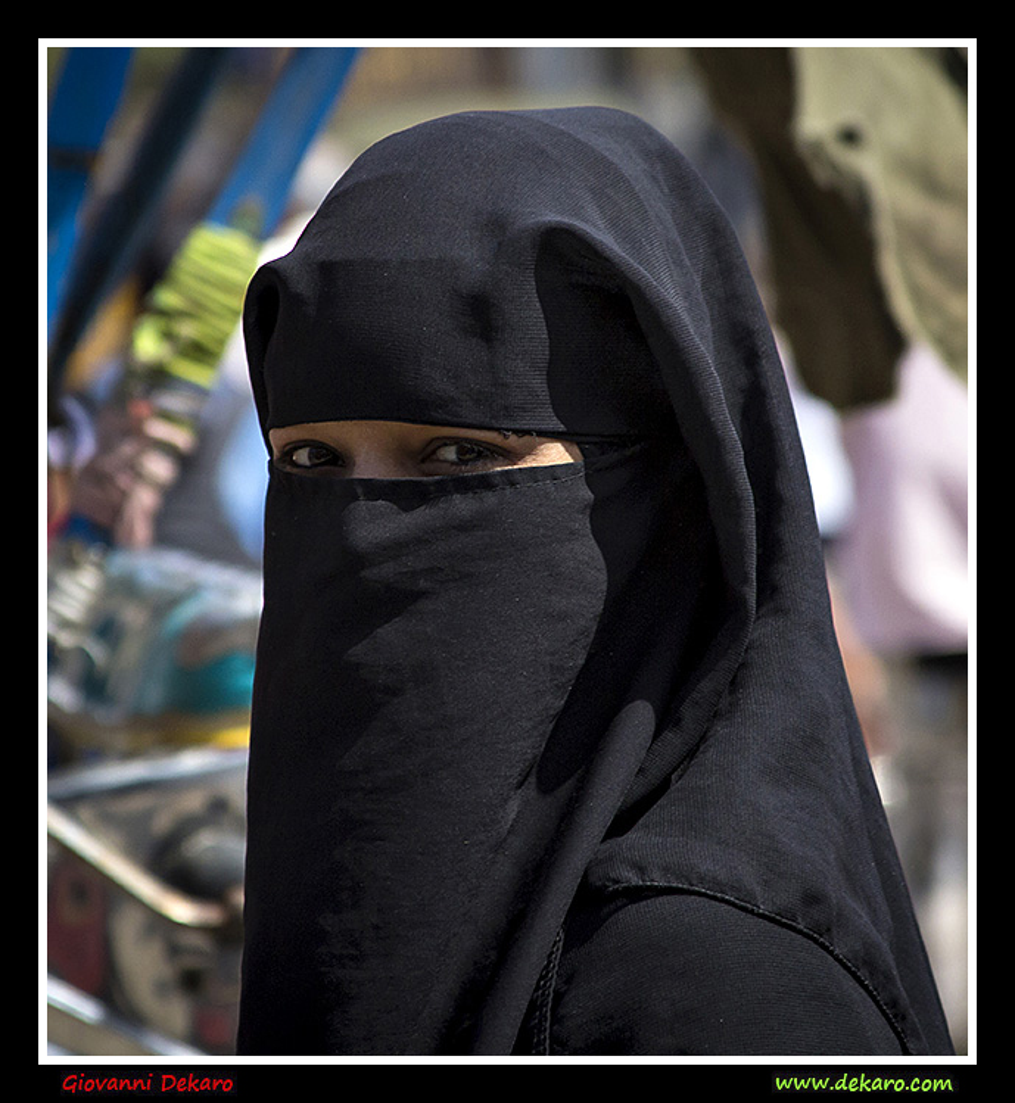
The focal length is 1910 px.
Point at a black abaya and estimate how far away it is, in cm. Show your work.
Pixel: (557, 639)
Opposite edges: (476, 117), (616, 1052)
Apparent span = sqrt((616 - 476)**2 + (1052 - 117)**2) = 945 px
Actual span ~ 38.0 cm
Distance = focal length * actual span / apparent span = 1910 * 38.0 / 945 = 76.8 cm
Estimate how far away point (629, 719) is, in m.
0.75
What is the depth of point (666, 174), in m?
0.82
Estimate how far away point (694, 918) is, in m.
0.72
